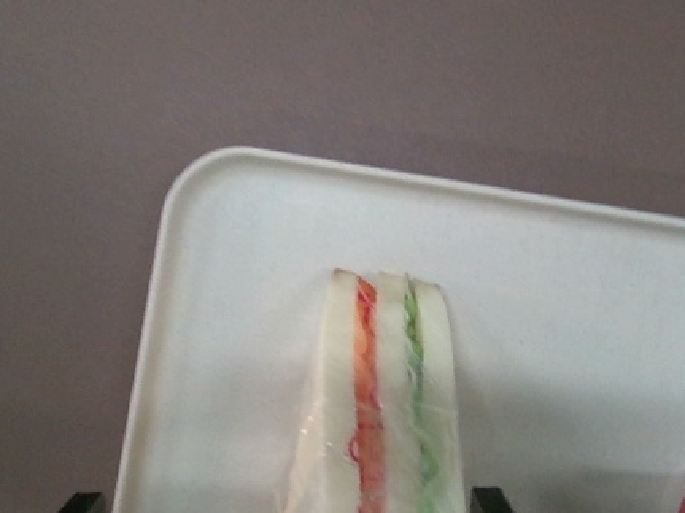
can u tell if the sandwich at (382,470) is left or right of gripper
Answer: right
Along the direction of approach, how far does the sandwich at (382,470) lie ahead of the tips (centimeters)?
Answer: about 2.7 cm
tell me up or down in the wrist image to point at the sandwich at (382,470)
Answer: down
